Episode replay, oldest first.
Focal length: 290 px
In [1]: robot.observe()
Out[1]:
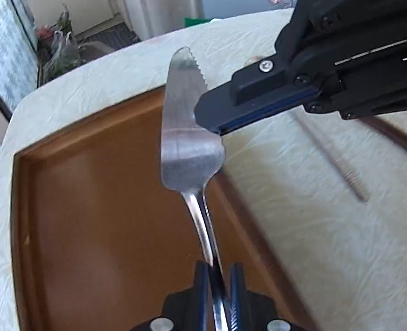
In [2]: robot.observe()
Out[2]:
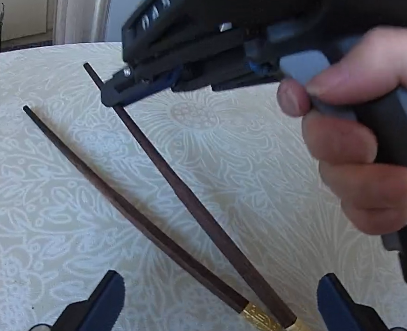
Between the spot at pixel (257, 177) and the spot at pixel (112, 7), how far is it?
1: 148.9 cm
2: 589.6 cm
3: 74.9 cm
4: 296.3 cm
3
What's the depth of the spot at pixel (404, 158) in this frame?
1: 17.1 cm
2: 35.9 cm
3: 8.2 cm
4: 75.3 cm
3
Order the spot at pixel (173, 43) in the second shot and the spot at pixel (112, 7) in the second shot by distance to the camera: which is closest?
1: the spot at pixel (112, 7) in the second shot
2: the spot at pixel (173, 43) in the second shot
2
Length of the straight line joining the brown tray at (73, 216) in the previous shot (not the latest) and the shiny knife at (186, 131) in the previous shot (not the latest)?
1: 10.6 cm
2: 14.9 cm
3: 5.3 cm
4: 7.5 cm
2
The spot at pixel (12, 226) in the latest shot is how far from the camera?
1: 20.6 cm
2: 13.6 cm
2
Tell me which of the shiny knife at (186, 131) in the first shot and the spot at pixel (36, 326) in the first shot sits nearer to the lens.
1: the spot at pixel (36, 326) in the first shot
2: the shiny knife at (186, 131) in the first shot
2
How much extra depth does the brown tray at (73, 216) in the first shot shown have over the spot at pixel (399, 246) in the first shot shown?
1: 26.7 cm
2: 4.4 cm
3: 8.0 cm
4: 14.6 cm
2
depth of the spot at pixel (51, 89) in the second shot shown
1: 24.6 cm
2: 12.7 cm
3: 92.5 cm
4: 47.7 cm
1
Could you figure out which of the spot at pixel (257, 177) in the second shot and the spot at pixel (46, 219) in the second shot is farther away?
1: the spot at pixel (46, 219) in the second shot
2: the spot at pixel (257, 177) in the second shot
2
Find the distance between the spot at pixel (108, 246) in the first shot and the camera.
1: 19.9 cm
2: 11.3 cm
1
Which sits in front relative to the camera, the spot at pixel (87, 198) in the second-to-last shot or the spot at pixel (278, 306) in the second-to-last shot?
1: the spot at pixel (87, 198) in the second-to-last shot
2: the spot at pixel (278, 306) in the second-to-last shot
2
